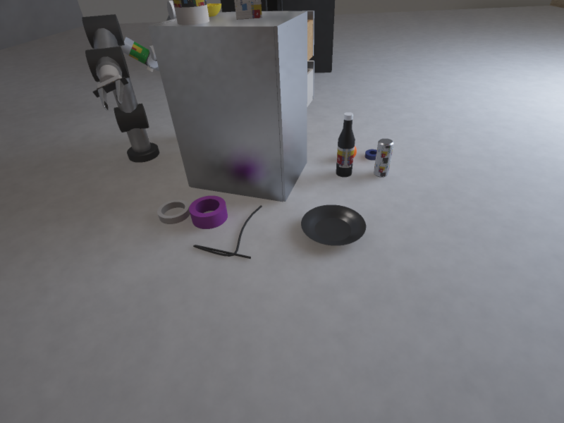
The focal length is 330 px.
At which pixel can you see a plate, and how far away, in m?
[333, 225], 0.999 m

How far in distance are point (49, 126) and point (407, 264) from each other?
1912mm

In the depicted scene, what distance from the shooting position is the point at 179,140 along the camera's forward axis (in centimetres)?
110.0

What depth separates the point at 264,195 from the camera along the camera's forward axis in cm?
112.3

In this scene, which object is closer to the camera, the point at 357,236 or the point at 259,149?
the point at 357,236

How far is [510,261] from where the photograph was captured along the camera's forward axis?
85.8 centimetres

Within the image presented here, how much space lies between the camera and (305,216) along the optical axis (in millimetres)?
1010

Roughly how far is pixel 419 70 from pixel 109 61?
2.026 meters

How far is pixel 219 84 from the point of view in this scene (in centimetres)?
93.3

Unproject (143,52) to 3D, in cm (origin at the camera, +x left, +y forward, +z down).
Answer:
(71.2, 168.6, -81.7)

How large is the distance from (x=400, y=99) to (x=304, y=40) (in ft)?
3.403

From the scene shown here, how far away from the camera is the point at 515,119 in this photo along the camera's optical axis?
5.149ft

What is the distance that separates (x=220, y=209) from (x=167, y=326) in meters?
0.387

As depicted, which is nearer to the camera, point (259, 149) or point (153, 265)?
point (153, 265)

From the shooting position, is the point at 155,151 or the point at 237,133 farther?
the point at 155,151

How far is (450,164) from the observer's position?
1.262m

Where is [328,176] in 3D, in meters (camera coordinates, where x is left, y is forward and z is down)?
(-0.176, 1.231, -0.131)

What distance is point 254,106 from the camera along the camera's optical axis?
94.0cm
